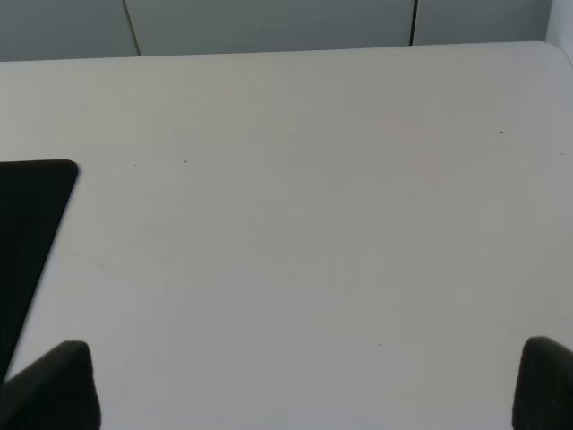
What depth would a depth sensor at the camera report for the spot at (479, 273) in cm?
41.4 centimeters.
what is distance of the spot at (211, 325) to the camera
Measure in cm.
38.9 centimeters.
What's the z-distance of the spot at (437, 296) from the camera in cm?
40.1 centimeters.
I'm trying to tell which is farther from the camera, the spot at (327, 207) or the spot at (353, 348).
The spot at (327, 207).
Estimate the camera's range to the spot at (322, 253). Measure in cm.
42.8 centimeters.
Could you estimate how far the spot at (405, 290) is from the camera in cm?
40.4 centimeters.
